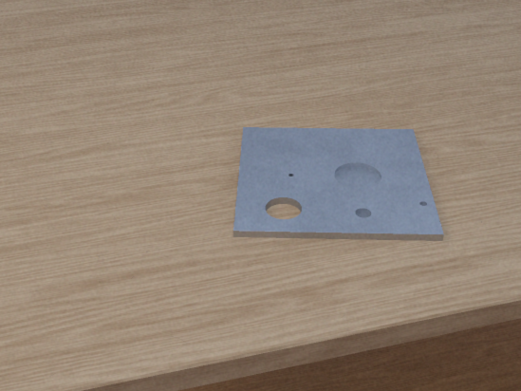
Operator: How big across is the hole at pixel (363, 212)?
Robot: 1.7 centimetres.
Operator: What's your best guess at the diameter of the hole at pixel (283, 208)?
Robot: 3.9 centimetres.
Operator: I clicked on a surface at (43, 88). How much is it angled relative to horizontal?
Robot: 0°.
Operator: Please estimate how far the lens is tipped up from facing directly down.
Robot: 54°.
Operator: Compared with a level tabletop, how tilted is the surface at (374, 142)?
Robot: 0°.
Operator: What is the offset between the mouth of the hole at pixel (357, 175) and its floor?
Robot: 0.5 centimetres.
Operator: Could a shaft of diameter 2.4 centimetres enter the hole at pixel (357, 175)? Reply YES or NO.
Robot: YES.
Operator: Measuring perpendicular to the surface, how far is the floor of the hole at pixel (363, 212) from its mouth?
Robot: 0.6 centimetres.
